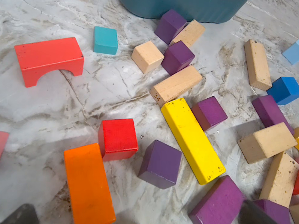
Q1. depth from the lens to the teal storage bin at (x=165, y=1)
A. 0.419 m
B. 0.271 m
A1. B. 0.271 m

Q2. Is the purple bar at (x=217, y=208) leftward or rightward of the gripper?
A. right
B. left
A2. A. right

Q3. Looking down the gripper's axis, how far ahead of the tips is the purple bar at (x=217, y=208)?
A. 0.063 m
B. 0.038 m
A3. A. 0.063 m

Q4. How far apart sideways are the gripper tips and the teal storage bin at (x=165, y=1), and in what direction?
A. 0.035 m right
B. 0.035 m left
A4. A. 0.035 m right

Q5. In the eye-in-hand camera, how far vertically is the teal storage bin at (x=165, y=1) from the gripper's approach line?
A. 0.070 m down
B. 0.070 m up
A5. B. 0.070 m up

